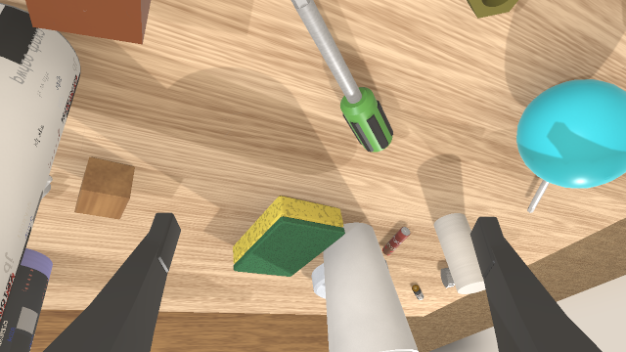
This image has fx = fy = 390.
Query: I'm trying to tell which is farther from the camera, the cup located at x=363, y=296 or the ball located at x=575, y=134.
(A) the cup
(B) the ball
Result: A
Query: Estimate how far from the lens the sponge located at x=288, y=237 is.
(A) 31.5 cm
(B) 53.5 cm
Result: A
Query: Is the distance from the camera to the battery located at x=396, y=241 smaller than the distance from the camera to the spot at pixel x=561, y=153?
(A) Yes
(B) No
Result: B
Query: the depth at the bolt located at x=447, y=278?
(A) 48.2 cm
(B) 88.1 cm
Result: A
